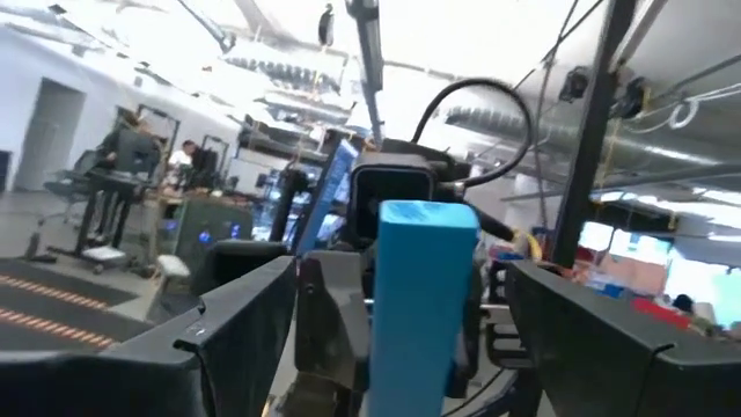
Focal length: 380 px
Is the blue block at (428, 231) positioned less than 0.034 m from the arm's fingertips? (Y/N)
Y.
